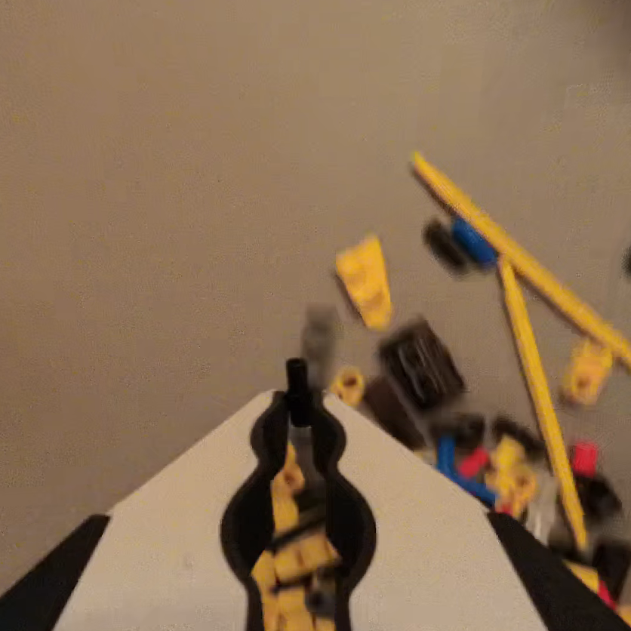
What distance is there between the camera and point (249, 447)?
0.355ft

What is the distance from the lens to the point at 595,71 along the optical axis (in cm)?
18.6

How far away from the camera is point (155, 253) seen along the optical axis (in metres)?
0.183

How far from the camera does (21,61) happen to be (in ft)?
0.617

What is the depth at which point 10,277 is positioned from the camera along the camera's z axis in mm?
183

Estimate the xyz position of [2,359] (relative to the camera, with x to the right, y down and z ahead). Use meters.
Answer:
(-0.093, 0.016, 0.181)

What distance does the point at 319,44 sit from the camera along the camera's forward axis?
0.616ft

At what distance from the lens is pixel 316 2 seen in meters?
0.189

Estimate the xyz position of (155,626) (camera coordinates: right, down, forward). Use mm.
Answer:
(-20, 39, 69)

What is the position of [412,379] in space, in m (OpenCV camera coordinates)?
(0.027, 0.021, 0.173)

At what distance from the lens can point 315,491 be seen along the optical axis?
0.170 meters

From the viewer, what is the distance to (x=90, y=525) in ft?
0.287
